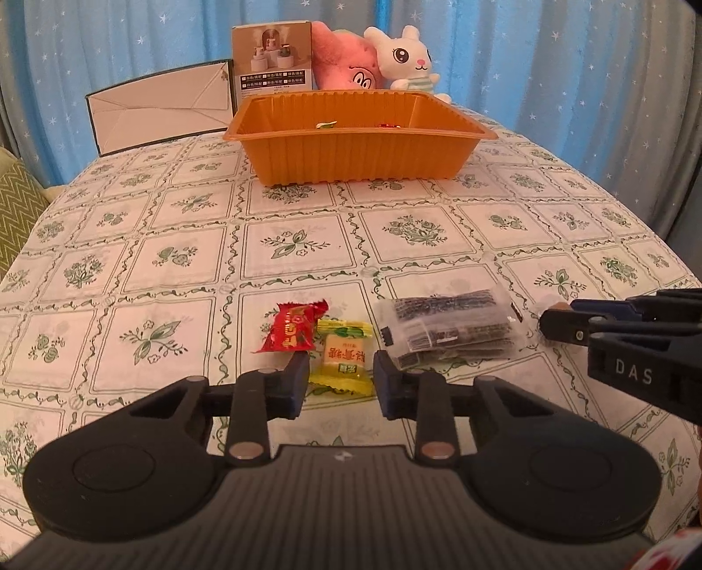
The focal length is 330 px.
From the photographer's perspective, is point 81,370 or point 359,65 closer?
point 81,370

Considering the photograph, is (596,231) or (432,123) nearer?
(596,231)

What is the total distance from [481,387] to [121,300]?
0.244 m

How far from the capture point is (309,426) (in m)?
0.151

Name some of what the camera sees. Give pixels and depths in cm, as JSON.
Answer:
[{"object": "orange tray", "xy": [351, 165], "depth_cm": 31.8}, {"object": "red candy", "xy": [292, 329], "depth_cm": 17.3}, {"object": "yellow candy", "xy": [340, 356], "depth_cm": 16.6}, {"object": "tablecloth", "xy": [176, 246], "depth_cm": 25.7}]

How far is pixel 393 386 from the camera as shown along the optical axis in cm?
9.9

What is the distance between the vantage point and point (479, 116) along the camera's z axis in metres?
0.608

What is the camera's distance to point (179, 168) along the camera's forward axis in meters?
0.374

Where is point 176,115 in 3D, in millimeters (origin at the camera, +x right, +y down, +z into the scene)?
(-285, -276, 459)

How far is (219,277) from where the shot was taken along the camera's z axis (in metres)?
0.230

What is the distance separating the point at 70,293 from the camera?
211 millimetres

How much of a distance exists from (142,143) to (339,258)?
0.474 m

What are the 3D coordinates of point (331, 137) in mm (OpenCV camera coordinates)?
(-11, -129, 282)

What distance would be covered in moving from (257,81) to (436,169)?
358mm

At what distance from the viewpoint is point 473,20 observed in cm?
60.6

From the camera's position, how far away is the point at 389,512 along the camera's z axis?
0.144 feet

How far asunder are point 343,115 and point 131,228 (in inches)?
12.83

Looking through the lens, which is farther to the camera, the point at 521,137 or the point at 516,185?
the point at 521,137
